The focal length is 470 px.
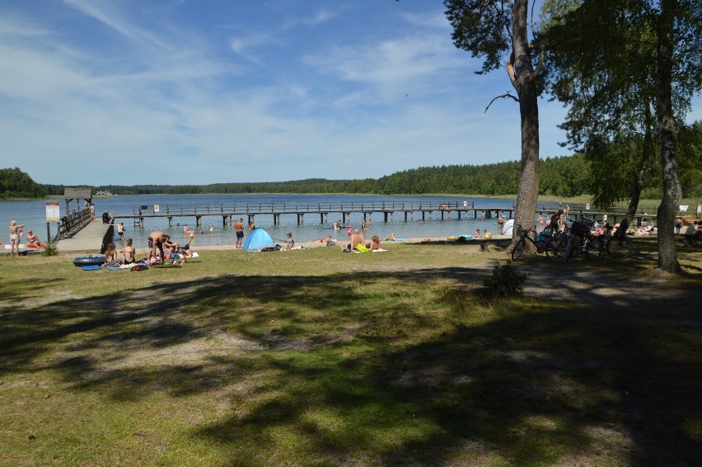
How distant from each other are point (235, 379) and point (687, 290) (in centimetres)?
851

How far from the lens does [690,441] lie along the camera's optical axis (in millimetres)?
3561

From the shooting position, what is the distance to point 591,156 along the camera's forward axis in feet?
72.1

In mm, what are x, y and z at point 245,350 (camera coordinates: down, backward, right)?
(1572, -6387, -1416)

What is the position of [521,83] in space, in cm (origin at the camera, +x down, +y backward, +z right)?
(-519, -1644, 593)

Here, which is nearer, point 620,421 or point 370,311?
point 620,421

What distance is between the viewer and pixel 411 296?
8977 millimetres

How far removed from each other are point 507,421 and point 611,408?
1.01 m

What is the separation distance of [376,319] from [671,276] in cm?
714

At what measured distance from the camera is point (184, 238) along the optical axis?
4503 centimetres

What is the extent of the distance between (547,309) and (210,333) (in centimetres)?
530

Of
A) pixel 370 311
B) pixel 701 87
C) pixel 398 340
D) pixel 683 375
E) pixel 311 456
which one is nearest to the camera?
pixel 311 456

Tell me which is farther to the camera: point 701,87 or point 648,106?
point 648,106

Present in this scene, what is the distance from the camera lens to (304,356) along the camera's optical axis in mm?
6023

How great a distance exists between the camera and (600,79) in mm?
17047

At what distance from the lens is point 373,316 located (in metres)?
7.85

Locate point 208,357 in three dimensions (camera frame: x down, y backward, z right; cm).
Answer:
(160, -609, -183)

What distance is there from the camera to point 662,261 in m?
10.7

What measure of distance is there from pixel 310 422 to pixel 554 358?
3.04 m

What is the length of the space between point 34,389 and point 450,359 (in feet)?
15.3

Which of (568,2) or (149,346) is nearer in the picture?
(149,346)

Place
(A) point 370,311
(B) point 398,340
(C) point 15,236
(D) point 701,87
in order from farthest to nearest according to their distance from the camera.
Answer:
(C) point 15,236 > (D) point 701,87 > (A) point 370,311 > (B) point 398,340

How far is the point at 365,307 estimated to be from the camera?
334 inches
